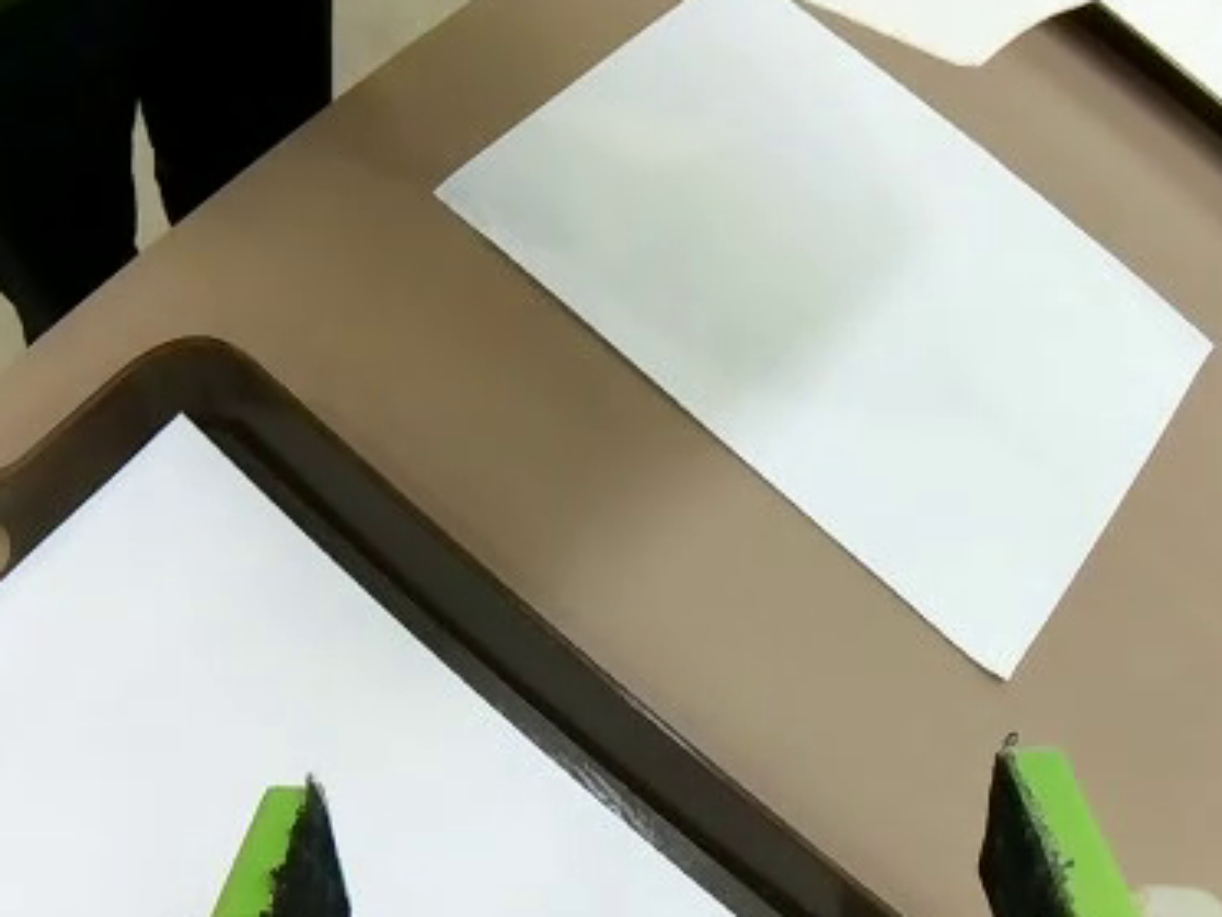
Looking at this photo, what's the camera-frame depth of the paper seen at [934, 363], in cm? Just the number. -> 48.1
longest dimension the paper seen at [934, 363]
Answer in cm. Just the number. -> 29.4
